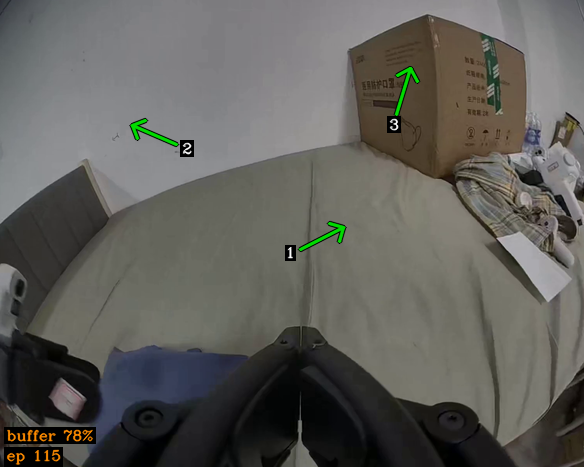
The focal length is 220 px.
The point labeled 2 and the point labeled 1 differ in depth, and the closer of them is the point labeled 1.
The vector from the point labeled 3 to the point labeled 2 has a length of 123.8 cm.
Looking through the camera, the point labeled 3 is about 48.9 cm away.
